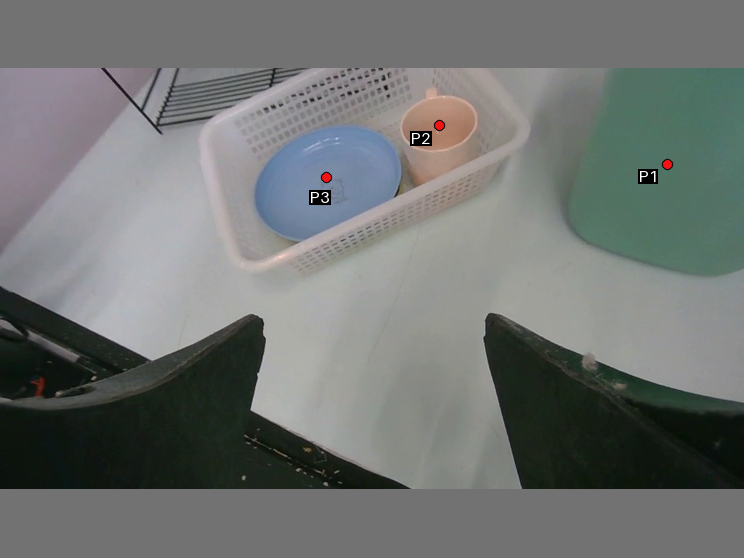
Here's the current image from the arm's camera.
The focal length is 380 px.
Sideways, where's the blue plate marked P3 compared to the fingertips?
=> 6.7 centimeters left
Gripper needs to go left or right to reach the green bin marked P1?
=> right
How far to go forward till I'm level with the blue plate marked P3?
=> around 36.0 centimeters
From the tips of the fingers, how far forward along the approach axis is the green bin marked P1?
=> around 16.7 centimeters
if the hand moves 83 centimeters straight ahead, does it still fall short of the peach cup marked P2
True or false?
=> false
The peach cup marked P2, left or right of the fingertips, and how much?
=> 8.0 centimeters right
